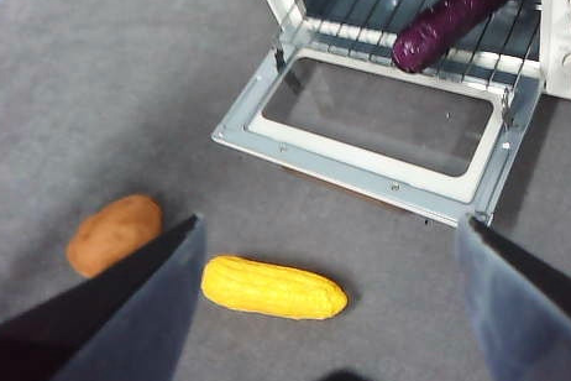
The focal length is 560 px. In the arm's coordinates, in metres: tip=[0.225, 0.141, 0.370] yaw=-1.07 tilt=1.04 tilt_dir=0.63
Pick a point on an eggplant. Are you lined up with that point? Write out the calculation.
Eggplant: at (460, 16)
Spot straight below the gripper: below the picture
Gap right in the picture ≈ 0.059 m
Gap up in the picture ≈ 0.298 m
Picture right, in the arm's axes = (cos(yaw), sin(yaw)) = (cos(-1.07), sin(-1.07)) = (0.480, -0.877)
Picture up, in the arm's axes = (-sin(yaw), cos(yaw)) = (0.877, 0.480)
Move = gap right × picture right + gap up × picture up = 0.059 × (0.480, -0.877) + 0.298 × (0.877, 0.480) = (0.290, 0.091) m
Target = tip + move = (0.225, 0.141) + (0.290, 0.091) = (0.515, 0.232) m
Distance to move = √(0.290² + 0.091²) = 0.304 m
Lined up (within 0.02 m)? 0.304 ≥ 0.02, so no
